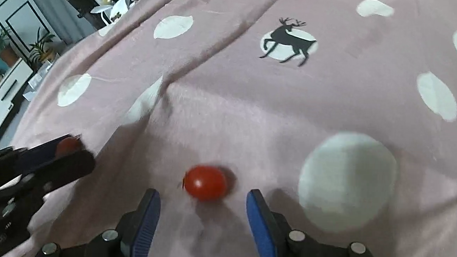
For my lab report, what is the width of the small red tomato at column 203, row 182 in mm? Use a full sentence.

The physical width of the small red tomato at column 203, row 182 comes out to 30 mm.

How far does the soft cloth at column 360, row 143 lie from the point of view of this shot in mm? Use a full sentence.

The image puts the soft cloth at column 360, row 143 at a depth of 112 mm.

